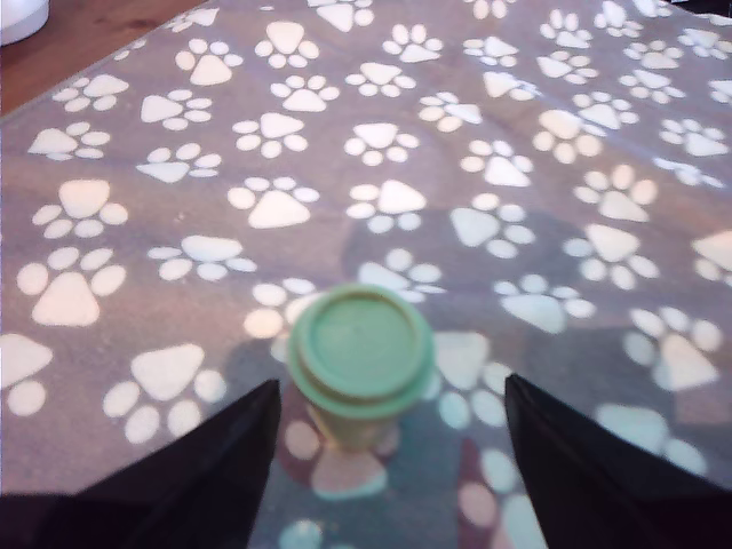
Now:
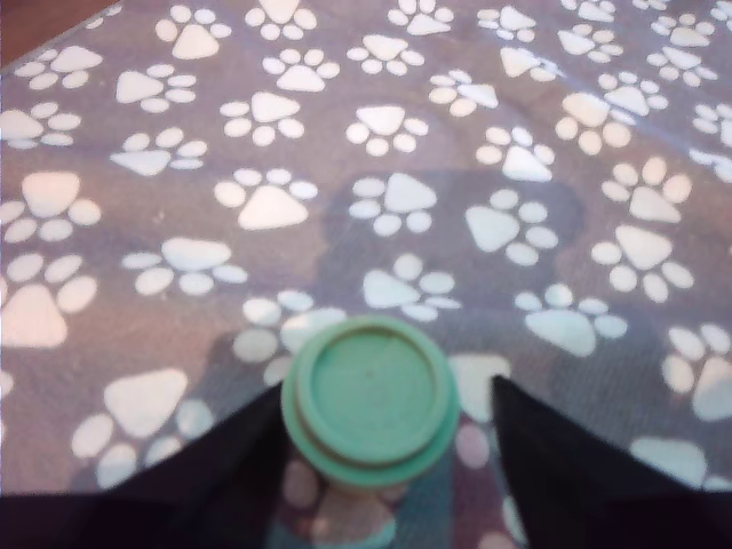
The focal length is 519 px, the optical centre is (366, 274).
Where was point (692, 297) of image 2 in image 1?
[656, 285]
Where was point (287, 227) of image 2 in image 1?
[292, 225]
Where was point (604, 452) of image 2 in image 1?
on the gripper
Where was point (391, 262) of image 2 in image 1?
[384, 255]
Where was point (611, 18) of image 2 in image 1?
[587, 45]
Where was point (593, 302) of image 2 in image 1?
[564, 289]
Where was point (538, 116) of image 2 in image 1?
[517, 130]
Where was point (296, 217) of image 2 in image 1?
[300, 218]
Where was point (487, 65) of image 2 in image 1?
[472, 87]
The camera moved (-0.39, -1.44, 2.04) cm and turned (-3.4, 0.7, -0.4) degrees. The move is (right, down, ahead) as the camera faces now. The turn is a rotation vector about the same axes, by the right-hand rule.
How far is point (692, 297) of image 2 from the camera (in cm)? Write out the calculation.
In image 1: (656, 285)
Lens distortion: small
With the camera's turn undone = (656, 285) rotated by (3.4, -0.7, 0.4) degrees = (648, 256)
Parallax in x = 648 - 692 = -44 px
Pixels from centre = 648 - 366 = 282 px
Depth = (focal length × move right - pixels from centre × move ahead) / parallax = (519 × (-0.39) - 282 × 2.04) / (-44) = (-202.41 - 575.28) / (-44) = -777.69 / (-44) = 17.7 cm
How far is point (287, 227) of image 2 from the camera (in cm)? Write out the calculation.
In image 1: (292, 225)
Lens distortion: small
With the camera's turn undone = (292, 225) rotated by (3.4, -0.7, 0.4) degrees = (285, 193)
Parallax in y = 193 - 227 = -34 px
Pixels from centre = 193 - 274 = -81 px
Depth = (focal length × move down - pixels from centre × move ahead) / parallax = (519 × (-1.44) - (-81) × 2.04) / (-34) = (-747.36 - (-165.24)) / (-34) = -582.12 / (-34) = 17.1 cm
